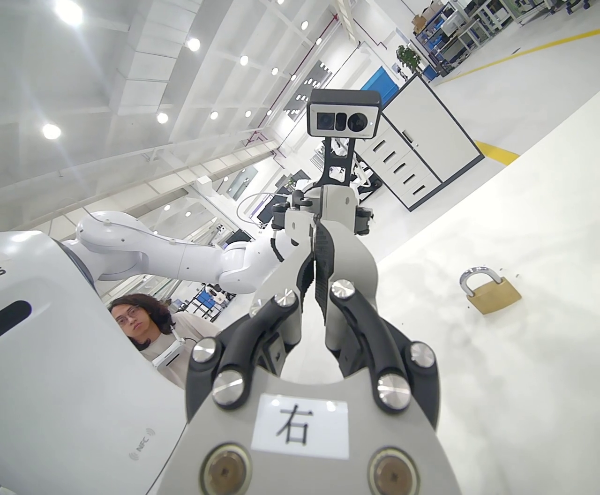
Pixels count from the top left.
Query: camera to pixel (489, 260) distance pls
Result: 29.5 centimetres
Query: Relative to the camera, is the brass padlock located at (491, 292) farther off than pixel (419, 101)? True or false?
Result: false
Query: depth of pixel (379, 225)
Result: 234.3 centimetres
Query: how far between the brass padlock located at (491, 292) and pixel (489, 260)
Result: 8.2 centimetres
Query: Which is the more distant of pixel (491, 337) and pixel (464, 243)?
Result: pixel (464, 243)
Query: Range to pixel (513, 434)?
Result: 15.8 centimetres
